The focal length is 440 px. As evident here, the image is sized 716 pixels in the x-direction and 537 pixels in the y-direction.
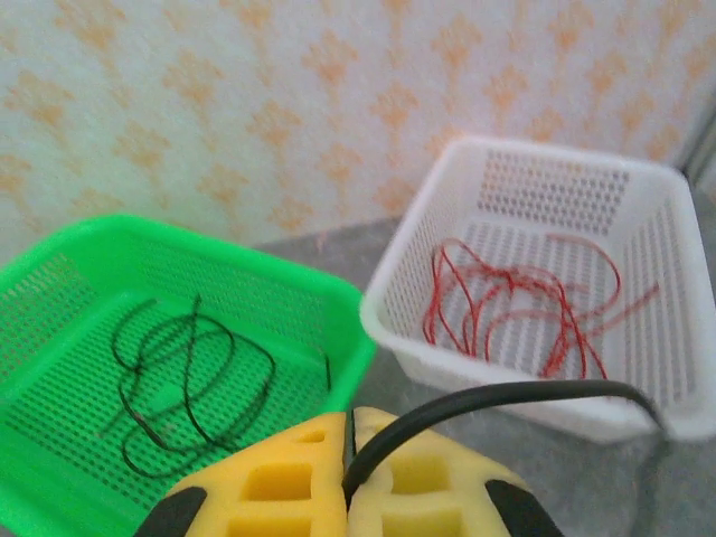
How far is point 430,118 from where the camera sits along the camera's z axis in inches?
21.13

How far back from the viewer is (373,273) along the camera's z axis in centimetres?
54.4

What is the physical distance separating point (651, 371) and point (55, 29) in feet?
1.953

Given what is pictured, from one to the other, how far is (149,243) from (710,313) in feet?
1.713

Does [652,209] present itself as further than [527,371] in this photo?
Yes

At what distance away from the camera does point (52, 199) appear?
1.579ft

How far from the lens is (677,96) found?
0.614 metres

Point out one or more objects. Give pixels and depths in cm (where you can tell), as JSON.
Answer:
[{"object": "white basket", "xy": [392, 324]}, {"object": "green basket", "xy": [67, 257], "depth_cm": 47.0}]

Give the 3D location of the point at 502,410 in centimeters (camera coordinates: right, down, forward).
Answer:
(13.8, 12.9, 40.3)

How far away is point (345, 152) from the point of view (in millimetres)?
538

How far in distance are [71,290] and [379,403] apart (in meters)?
0.357

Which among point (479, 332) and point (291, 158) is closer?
point (479, 332)

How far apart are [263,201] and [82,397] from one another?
289mm

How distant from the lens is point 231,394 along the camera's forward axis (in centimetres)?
42.5

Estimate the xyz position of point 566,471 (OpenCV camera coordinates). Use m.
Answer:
(0.179, 0.169, 0.365)

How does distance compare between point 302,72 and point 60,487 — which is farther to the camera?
point 302,72

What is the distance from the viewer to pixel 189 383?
1.420 ft

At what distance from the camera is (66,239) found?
1.524 feet
